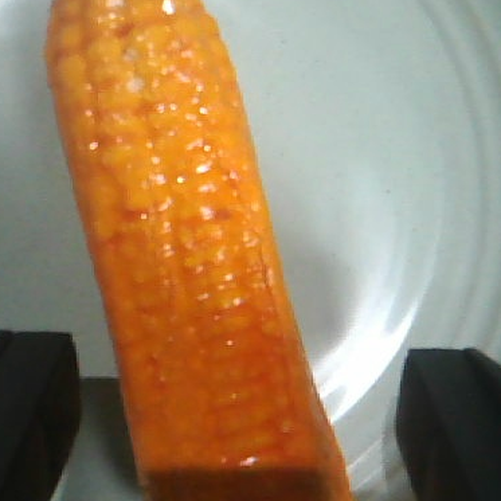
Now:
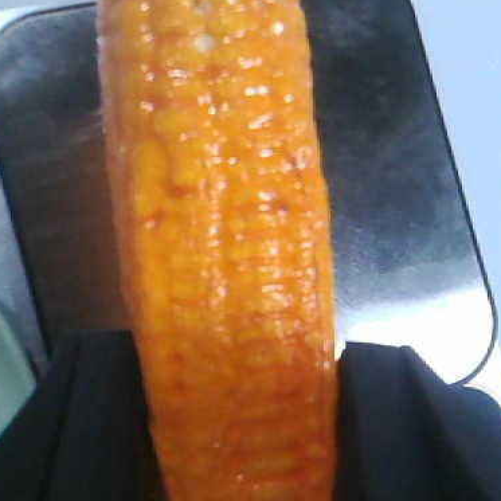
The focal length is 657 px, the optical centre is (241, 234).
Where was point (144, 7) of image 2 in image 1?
moved
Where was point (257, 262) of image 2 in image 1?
moved
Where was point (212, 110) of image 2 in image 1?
moved
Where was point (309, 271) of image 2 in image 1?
moved
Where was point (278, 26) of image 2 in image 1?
moved
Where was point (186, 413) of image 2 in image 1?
moved
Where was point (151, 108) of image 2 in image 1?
moved
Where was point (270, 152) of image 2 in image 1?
moved
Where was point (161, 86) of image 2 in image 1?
moved
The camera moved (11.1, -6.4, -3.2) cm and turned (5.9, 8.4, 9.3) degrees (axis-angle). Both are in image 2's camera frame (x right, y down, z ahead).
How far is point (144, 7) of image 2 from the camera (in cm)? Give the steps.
In image 1: it moved, so can't triangulate
Estimated depth ~ 9.6 cm
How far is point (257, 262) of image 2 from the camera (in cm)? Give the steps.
In image 1: it moved, so can't triangulate
Estimated depth ~ 9.6 cm
